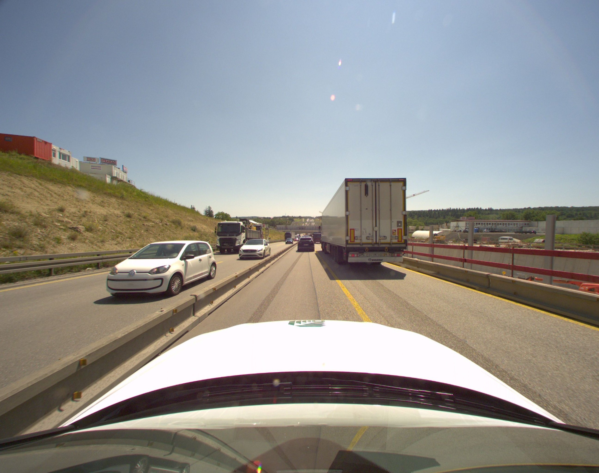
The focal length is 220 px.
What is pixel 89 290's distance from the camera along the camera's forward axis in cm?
662

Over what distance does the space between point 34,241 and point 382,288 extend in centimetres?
1837

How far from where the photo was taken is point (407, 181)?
29.9 feet

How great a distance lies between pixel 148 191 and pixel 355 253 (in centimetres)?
3786

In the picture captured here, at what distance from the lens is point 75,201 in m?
19.6

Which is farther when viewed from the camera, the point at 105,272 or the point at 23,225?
the point at 23,225

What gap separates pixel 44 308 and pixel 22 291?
9.44 feet

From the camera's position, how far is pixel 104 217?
19.8 meters

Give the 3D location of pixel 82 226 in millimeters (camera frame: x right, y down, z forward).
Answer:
(-16431, -645, 16642)

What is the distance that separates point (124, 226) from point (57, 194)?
5.13m

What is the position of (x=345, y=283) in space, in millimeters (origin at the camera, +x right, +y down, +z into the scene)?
(1354, 1528, 7205)

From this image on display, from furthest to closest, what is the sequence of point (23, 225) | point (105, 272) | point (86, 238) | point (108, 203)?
point (108, 203)
point (86, 238)
point (23, 225)
point (105, 272)

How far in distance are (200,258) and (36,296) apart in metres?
4.09

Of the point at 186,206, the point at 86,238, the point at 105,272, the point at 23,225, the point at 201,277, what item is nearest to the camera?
the point at 201,277

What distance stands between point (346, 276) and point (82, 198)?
2571cm

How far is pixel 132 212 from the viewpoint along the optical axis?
23757 millimetres

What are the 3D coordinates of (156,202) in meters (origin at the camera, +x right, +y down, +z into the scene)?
(-22.69, -4.95, 34.51)

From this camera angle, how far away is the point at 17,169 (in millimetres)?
18182

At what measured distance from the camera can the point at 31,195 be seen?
1632 cm

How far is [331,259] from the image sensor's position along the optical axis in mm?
15318

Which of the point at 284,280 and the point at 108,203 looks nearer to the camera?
the point at 284,280

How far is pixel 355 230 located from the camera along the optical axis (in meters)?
9.09

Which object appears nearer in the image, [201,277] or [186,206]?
[201,277]
